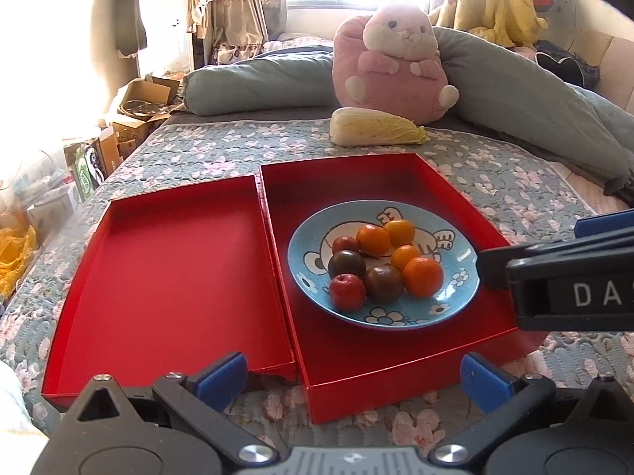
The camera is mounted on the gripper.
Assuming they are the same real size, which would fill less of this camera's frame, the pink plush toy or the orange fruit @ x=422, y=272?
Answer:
the pink plush toy
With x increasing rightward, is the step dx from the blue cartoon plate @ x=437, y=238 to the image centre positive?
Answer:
no
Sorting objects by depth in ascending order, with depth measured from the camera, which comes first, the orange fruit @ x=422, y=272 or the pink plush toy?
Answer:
the orange fruit
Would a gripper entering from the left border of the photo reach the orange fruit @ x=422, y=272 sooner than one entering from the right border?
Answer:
no
